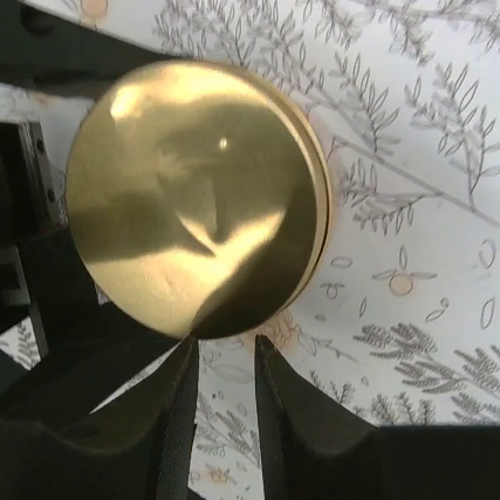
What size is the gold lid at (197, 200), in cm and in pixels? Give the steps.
Actual span ≈ 7.8 cm
Edge pixels: (193, 333), (202, 62)
Span in pixels = √((202 - 193)² + (333 - 62)²) = 271 px
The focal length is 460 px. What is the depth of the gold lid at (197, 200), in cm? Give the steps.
Distance = focal length × actual span / span in pixels = 460 × 7.8 / 271 = 13.2 cm
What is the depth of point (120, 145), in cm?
13.5
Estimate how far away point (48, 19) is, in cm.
12.9
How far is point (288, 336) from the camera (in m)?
0.213
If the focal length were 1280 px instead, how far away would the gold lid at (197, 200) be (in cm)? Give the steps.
Distance = focal length × actual span / span in pixels = 1280 × 7.8 / 271 = 36.8 cm
